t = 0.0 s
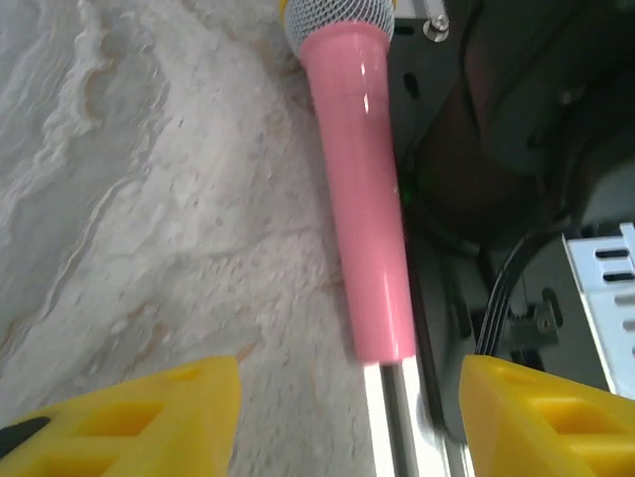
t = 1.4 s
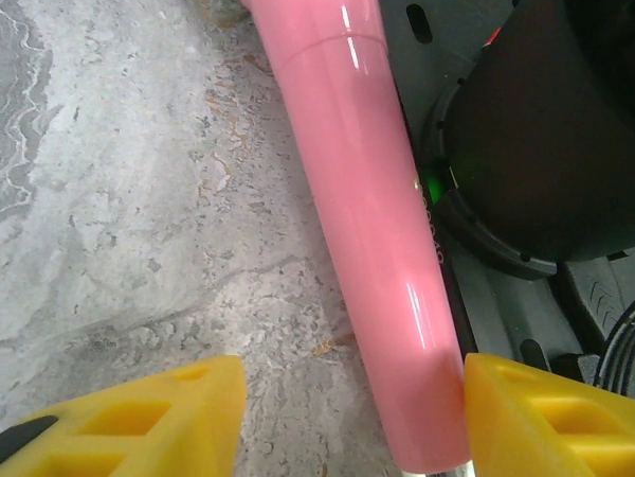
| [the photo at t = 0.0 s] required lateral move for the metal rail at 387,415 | right |
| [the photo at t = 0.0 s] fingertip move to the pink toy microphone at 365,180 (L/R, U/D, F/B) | right by 0.6 centimetres, up by 1.9 centimetres and forward by 8.0 centimetres |
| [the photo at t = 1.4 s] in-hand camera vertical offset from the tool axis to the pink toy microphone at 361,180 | up by 4.0 centimetres |
